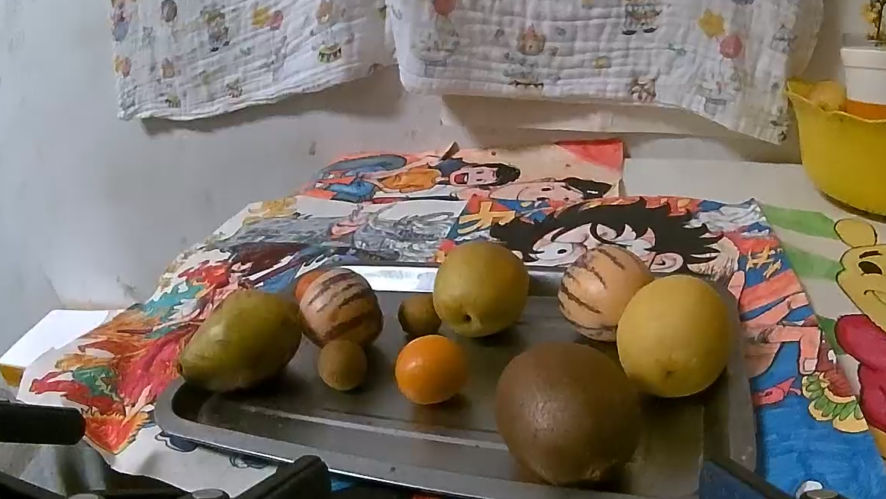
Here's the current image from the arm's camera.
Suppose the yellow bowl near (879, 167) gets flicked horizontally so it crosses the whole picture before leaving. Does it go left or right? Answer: Left.
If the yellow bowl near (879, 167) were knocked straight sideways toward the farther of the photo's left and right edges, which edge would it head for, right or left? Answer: Left.
